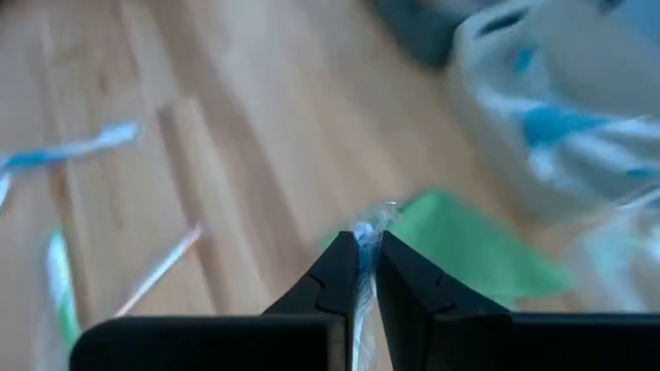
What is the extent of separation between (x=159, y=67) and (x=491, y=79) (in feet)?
1.169

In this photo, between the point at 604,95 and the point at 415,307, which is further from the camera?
the point at 604,95

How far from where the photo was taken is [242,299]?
0.269 m

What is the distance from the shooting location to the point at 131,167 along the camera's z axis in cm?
30.8

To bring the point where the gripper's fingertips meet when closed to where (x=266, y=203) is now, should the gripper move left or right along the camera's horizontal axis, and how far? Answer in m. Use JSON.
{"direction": "left", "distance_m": 0.074}

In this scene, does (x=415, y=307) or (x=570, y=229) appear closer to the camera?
(x=415, y=307)

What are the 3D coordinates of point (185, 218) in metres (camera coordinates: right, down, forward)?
(-0.133, 0.030, 0.292)

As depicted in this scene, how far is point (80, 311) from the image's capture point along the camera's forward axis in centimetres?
25.8

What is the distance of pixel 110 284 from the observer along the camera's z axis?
0.875 ft

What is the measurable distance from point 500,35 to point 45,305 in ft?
1.525

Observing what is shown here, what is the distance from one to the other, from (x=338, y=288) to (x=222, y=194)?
0.258 metres

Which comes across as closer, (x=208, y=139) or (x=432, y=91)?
(x=208, y=139)

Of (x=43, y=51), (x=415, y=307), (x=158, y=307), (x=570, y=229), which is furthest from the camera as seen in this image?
(x=43, y=51)

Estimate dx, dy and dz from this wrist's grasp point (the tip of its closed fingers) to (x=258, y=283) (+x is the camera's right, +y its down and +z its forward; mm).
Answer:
(-75, 63, 165)

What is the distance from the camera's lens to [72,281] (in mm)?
266

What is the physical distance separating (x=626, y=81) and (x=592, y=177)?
94 mm

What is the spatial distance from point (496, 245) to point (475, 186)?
0.226ft

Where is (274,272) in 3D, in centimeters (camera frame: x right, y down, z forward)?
(-5.2, 7.3, 27.8)

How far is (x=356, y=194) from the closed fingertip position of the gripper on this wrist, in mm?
200

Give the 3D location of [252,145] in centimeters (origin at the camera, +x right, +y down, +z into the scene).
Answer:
(-8.2, -3.8, 32.3)

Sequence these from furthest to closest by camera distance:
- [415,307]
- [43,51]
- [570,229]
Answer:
[43,51]
[570,229]
[415,307]

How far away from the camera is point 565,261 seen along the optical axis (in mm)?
285

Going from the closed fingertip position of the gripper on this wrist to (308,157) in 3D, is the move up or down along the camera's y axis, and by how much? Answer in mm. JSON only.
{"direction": "up", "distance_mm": 46}

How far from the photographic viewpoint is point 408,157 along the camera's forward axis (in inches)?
12.85

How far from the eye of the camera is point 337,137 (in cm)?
33.2

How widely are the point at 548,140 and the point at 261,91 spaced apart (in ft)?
0.935

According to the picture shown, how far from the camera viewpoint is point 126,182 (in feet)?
0.990
